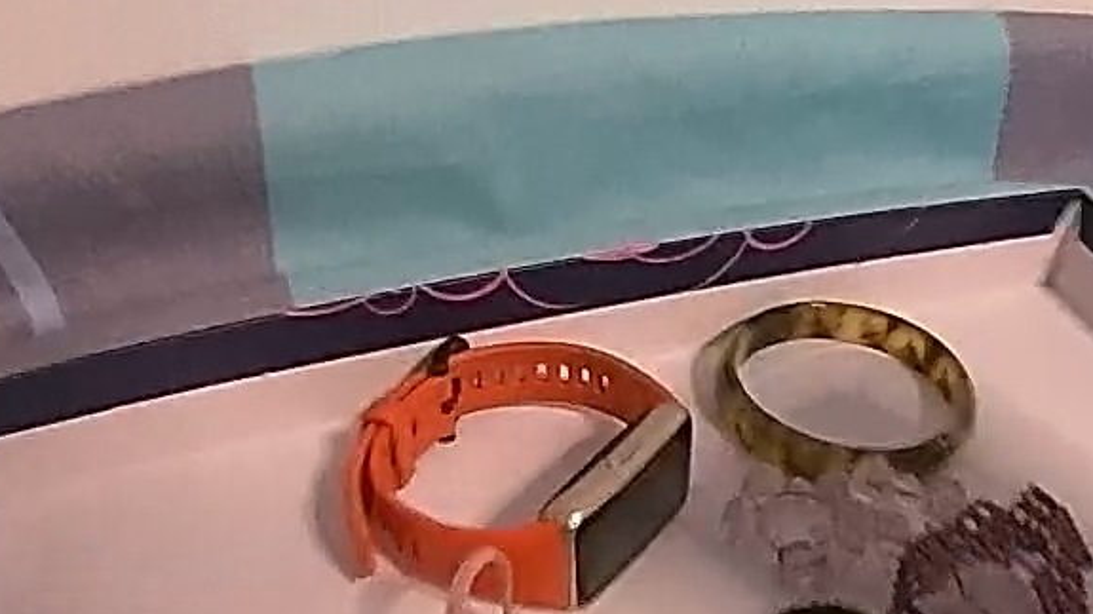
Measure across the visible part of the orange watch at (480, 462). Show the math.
Real size ≈ 6.7 cm
Endpoints: (356, 439), (683, 500)
Size in pixels = √((683 - 356)² + (500 - 439)²) = 333 px
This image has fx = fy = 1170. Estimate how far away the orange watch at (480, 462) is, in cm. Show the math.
Distance = focal length · real size / size in pixels = 1170 · 6.7 / 333 = 23.5 cm
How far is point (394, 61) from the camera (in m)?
0.31
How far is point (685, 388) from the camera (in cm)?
27.5
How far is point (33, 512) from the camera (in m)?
0.22
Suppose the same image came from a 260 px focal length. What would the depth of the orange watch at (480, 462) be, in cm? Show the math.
Distance = focal length · real size / size in pixels = 260 · 6.7 / 333 = 5.2 cm
